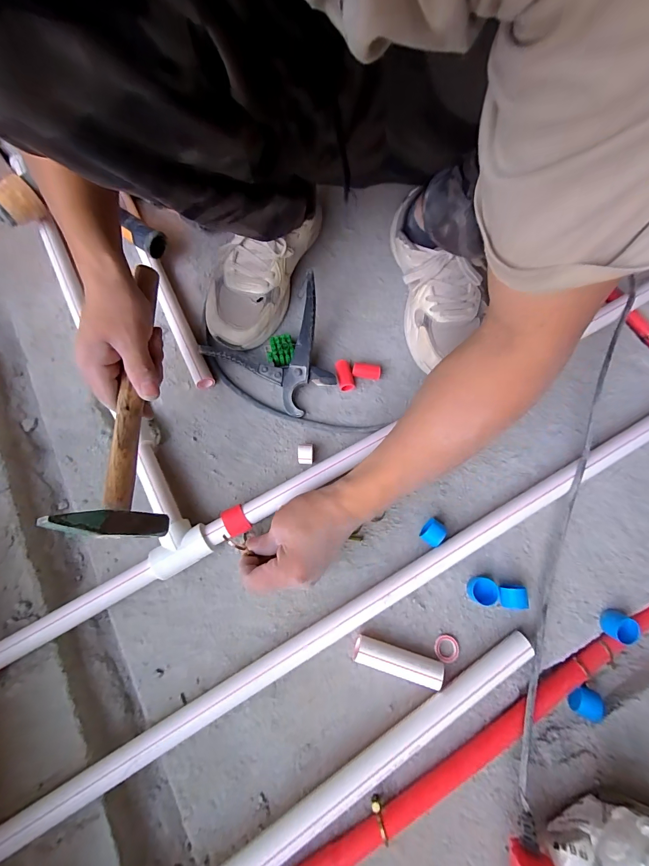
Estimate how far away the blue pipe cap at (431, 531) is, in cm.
41.5
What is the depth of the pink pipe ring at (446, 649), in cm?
38.2
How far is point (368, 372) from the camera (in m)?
0.48
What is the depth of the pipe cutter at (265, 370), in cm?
47.1
